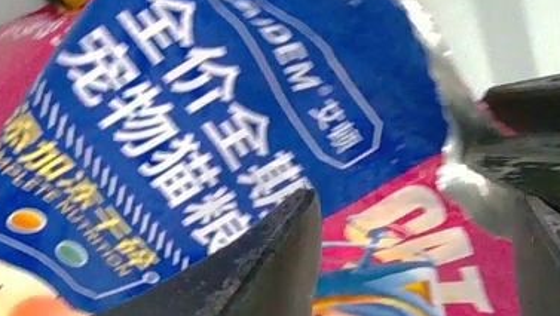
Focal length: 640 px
Does point [477, 31] or point [548, 245] sit farther from the camera?
=> Point [477, 31].
Estimate the distance from the camera to point [428, 74]. In centimetres, please.
=> 16.8 cm.
Who is nearer to the camera, point [468, 190] or point [43, 247]?
=> Point [468, 190].
Of point [461, 123] and point [256, 290], which lies nearer to the camera?
=> Point [256, 290].
Compute the norm of the vector from point [428, 74] to point [461, 123]. In centimetres, please.
=> 1.9 cm.
What is the Euclidean distance between point [548, 245] and point [468, 190]? In centimetres, please.
=> 8.9 cm.
